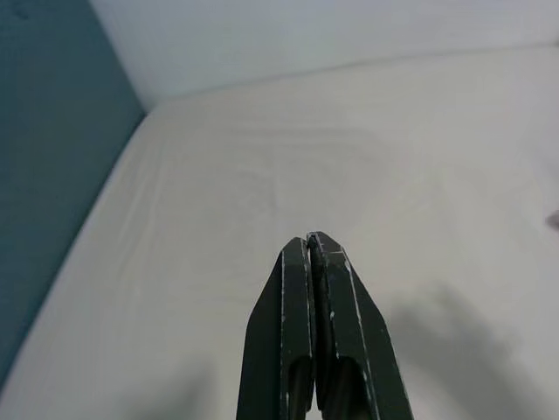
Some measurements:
1. Find the distance between the spot at [227, 85] and the camera. I need it in centimeters. No need to be exact. Reply in plain English.
The spot at [227, 85] is at a depth of 88 centimeters.
2. Find the distance between the spot at [273, 82] and the camera. I need it in centimeters. No need to be exact. Reply in plain English.
The spot at [273, 82] is at a depth of 84 centimeters.
3. Find the distance between the spot at [56, 279] and the camera. I need it in centimeters. No need to be exact. Reply in plain English.
The spot at [56, 279] is at a depth of 55 centimeters.
4. Find the distance between the spot at [341, 59] and the camera. I need it in centimeters. No need to be exact. Reply in plain English.
The spot at [341, 59] is at a depth of 85 centimeters.
5. Find the distance between the spot at [499, 270] and the camera. I need it in centimeters. No need to be exact. Reply in plain English.
The spot at [499, 270] is at a depth of 41 centimeters.
